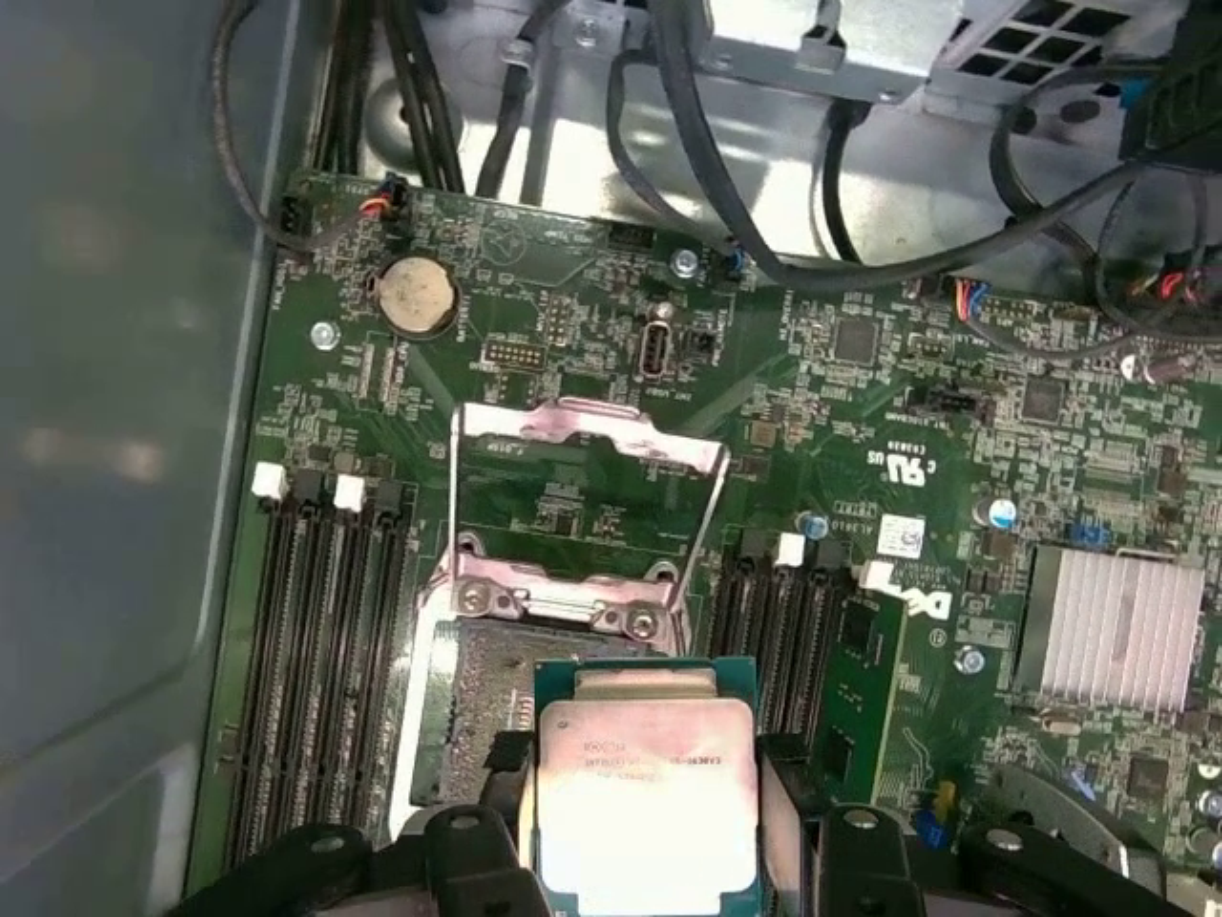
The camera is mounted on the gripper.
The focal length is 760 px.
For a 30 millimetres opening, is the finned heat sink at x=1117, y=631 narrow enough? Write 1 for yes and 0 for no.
0
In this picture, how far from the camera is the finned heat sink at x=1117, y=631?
21.2 centimetres
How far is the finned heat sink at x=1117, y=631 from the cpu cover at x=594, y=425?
15.9 centimetres
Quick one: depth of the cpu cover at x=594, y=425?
20.9 centimetres
